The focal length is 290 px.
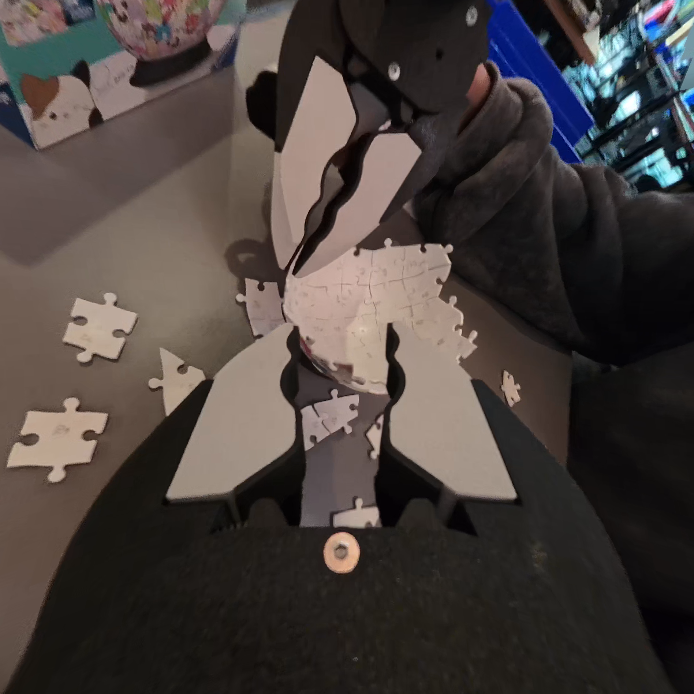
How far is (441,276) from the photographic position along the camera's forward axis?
22.1 centimetres

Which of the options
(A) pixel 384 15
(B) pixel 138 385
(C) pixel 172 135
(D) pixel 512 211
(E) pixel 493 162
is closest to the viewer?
(A) pixel 384 15

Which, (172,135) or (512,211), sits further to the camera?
(512,211)

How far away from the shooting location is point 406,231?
1.073 ft

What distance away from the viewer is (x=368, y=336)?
0.224m

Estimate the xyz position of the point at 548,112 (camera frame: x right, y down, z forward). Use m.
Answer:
(0.169, -0.196, 0.248)

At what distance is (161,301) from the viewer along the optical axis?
18.3 cm

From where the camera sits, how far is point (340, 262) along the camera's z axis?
0.217 m

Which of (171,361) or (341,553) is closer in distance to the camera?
(341,553)

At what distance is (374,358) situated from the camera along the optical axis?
21.2cm

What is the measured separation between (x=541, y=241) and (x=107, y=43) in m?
0.379

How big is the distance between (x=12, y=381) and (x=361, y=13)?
8.92 inches

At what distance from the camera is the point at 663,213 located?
31.3 cm

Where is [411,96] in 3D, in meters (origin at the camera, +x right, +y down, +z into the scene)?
(0.030, -0.118, 0.139)

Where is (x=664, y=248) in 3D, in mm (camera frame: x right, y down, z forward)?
(337, -104, 315)

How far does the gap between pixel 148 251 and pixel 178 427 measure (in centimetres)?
16.1

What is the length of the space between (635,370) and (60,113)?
57.1 cm

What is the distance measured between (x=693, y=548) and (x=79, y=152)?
562 mm

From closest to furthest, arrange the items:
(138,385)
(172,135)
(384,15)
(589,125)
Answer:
(384,15) → (138,385) → (172,135) → (589,125)

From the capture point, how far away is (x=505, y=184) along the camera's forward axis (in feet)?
0.883

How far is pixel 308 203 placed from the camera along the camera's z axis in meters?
0.148

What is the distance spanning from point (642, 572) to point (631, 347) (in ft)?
0.839

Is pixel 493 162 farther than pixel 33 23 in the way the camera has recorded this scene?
Yes
